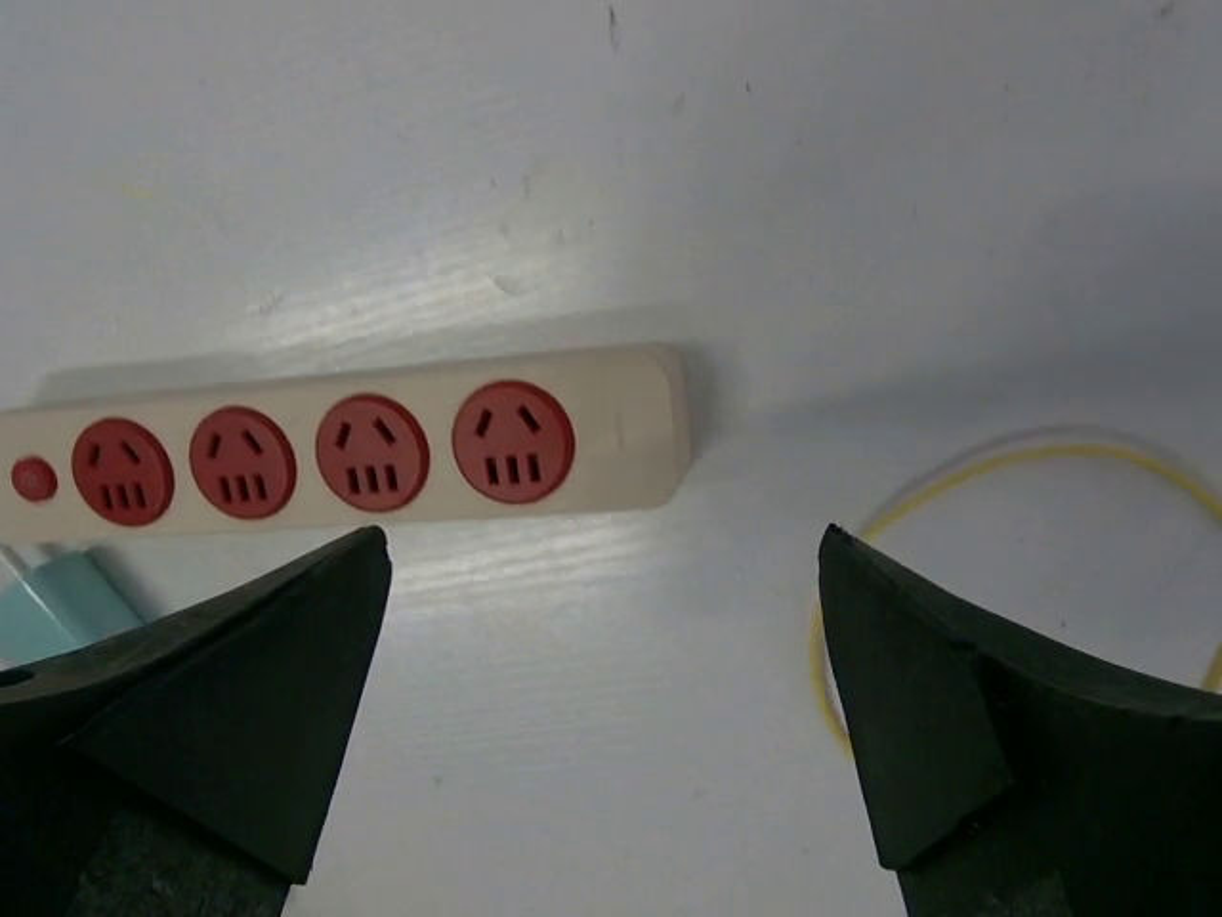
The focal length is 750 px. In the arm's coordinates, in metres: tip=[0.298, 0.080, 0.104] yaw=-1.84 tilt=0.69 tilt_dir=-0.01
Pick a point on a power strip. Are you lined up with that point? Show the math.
Power strip: at (579, 430)
Spot straight below the gripper: (656, 471)
Offset right in the picture ~ -0.022 m
Offset up in the picture ~ 0.011 m
Picture right, in the arm's axes = (cos(yaw), sin(yaw)) = (cos(-1.84), sin(-1.84)) = (-0.266, -0.964)
Picture up, in the arm's axes = (-sin(yaw), cos(yaw)) = (0.964, -0.266)
Move = offset right * picture right + offset up * picture up = -0.022 * (-0.266, -0.964) + 0.011 * (0.964, -0.266) = (0.016, 0.018) m
New position = tip + move = (0.298, 0.080) + (0.016, 0.018) = (0.314, 0.098) m
Distance to move = sqrt(0.016**2 + 0.018**2) = 0.024 m
Lined up (within 0.02 m)? 0.024 >= 0.02, so no
